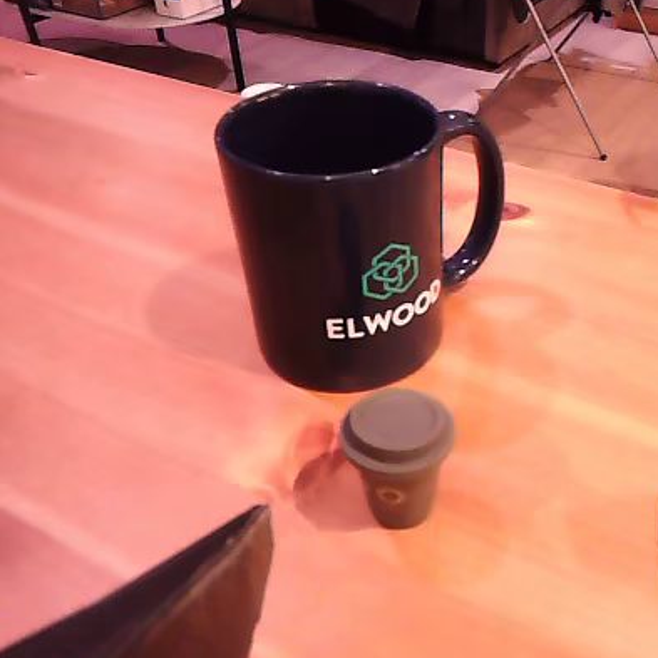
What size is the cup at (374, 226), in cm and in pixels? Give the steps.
Physical span ≈ 12.1 cm
Opposite edges: (342, 80), (407, 376)
Span in the image = √((407 - 342)² + (376 - 80)²) = 303 px
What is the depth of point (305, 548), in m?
0.250
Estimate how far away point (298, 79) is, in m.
2.546
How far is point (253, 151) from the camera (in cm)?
29.3
